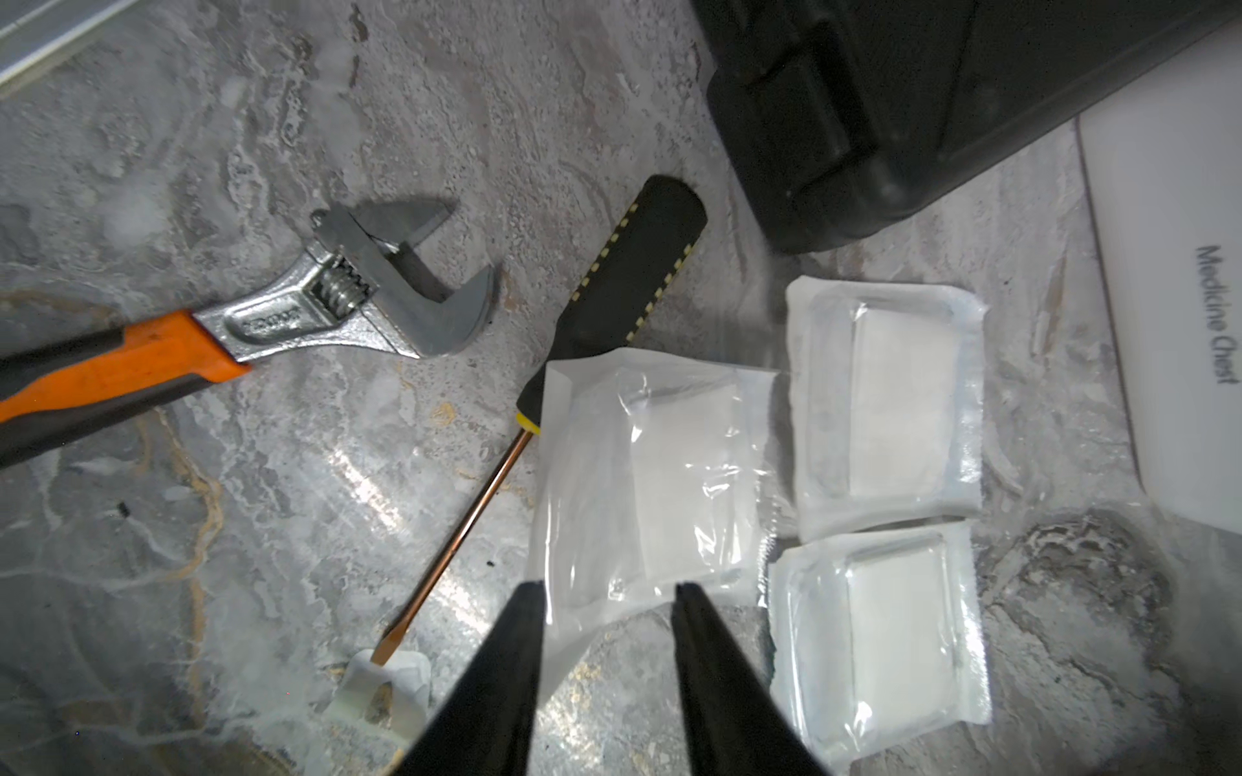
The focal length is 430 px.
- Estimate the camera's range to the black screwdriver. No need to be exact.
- Around 160 mm.
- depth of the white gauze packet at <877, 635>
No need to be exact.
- 193 mm or so.
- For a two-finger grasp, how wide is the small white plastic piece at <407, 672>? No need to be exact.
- Around 31 mm, I'd say.
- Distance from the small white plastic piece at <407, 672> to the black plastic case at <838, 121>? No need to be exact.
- Somewhere around 224 mm.
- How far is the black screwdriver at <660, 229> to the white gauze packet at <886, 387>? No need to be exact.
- Somewhere around 121 mm.
